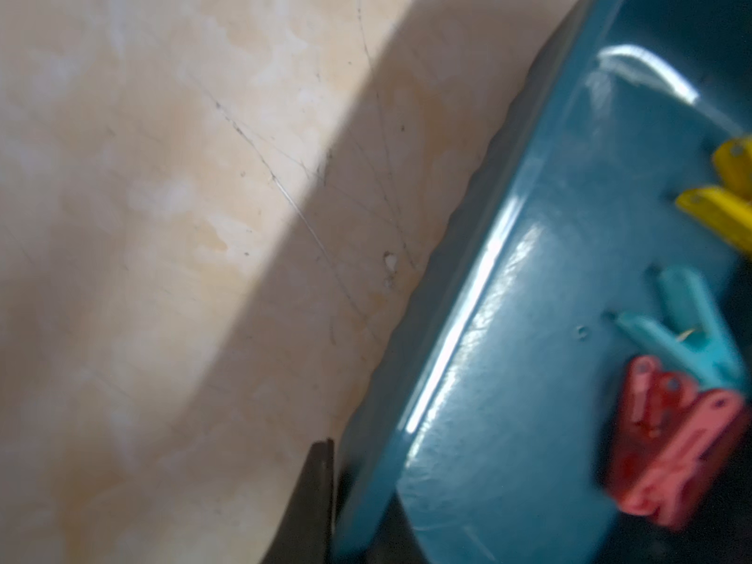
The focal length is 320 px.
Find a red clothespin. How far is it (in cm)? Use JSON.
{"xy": [679, 429], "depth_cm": 11.9}
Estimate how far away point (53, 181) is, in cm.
11.6
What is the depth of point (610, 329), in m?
0.13
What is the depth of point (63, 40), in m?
0.12
